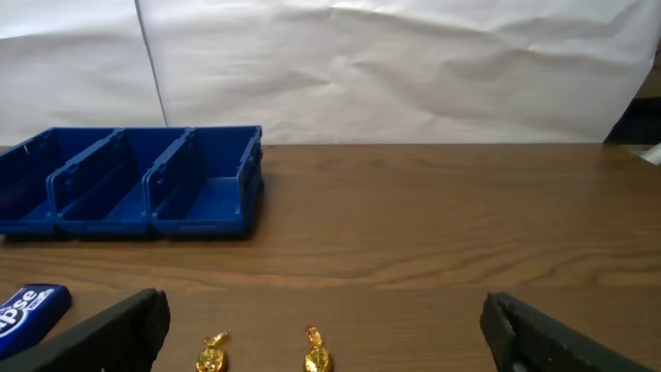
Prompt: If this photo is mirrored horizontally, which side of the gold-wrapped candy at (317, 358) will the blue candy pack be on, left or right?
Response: Right.

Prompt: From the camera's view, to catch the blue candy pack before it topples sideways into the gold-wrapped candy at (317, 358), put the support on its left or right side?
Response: Right.

